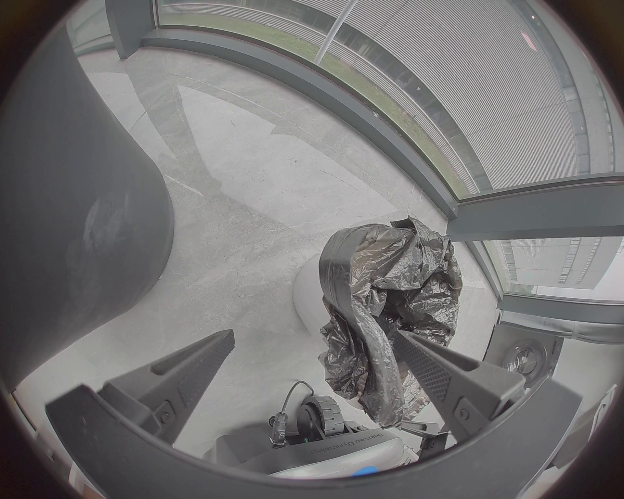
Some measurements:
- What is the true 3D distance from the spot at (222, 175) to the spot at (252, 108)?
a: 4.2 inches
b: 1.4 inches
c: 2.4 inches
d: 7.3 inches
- d
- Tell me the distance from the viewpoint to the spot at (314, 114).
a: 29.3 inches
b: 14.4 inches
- b
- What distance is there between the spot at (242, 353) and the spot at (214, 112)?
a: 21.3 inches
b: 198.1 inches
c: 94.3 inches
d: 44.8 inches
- a
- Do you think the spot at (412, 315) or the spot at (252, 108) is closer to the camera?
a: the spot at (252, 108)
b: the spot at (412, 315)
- b
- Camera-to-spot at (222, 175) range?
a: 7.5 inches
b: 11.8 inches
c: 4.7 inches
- b
